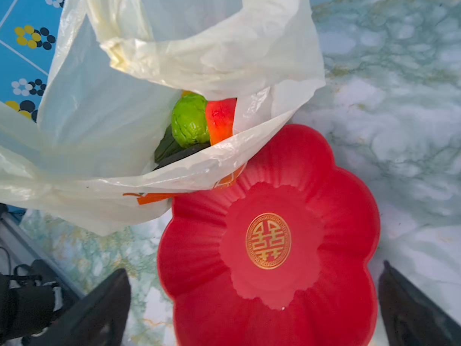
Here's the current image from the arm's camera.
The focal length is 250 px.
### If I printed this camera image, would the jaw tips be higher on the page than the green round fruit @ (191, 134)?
no

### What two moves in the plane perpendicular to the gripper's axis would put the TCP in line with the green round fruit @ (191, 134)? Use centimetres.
7.3 cm to the left, then 5.2 cm down

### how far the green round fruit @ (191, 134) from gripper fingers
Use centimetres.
about 23.9 cm

